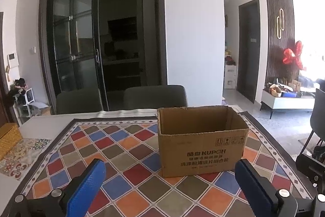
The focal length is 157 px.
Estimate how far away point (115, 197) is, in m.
0.35
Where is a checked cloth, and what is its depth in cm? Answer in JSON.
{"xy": [151, 201], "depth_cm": 34.6}
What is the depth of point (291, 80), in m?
2.13
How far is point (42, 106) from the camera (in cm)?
153.6
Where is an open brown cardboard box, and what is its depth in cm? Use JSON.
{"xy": [201, 141], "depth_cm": 36.2}
